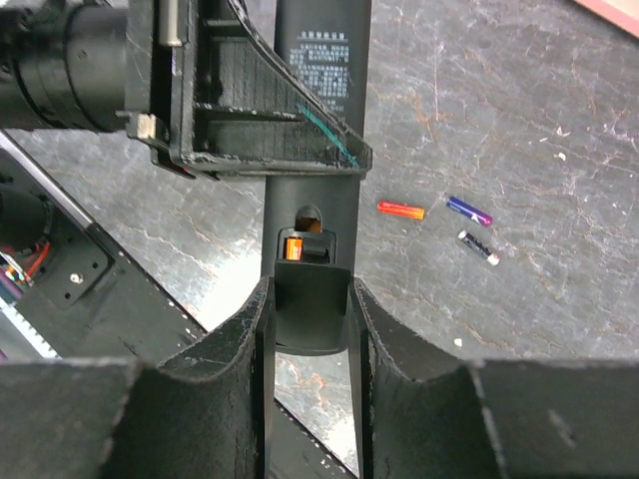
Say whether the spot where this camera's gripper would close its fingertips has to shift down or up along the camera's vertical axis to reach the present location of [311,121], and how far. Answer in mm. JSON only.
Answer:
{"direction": "up", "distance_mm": 71}

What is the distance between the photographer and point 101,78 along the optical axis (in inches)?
6.54

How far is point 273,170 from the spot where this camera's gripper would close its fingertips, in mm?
58

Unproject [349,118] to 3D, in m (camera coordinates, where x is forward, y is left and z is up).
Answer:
(0.183, -0.015, 0.057)

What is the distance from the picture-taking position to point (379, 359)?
2.99 inches

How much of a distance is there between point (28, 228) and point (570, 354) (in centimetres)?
51.5

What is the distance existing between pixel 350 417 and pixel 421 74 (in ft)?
1.12

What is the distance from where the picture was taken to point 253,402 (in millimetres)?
74

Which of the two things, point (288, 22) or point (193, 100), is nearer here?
point (193, 100)

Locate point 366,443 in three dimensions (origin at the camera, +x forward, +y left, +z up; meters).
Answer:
(0.085, -0.011, -0.045)

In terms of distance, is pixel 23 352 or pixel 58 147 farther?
pixel 58 147

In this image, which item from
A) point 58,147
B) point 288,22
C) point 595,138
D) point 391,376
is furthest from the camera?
point 58,147

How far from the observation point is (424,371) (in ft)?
0.22

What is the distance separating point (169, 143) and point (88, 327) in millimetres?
304

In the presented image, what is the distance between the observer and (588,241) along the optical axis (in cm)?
35.5

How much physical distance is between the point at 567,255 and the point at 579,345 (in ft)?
0.26

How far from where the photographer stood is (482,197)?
14.60 inches

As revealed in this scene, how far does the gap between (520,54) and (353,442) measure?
1.343ft

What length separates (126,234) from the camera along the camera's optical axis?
40.0 cm

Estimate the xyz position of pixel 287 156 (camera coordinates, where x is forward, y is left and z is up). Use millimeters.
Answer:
(175, 14, 38)

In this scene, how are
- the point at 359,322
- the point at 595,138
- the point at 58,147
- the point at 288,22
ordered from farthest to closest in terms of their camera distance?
the point at 58,147
the point at 595,138
the point at 288,22
the point at 359,322

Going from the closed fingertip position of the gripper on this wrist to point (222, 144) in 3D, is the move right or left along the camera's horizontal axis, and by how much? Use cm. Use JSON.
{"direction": "left", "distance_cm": 4.0}

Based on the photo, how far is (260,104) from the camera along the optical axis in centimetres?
17.3

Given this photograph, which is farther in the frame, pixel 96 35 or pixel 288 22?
pixel 288 22

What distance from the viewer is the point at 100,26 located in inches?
6.43

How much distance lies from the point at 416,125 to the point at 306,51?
232 millimetres

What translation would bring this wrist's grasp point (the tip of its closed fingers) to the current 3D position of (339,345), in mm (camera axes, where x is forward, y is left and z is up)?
(7, -11, -24)
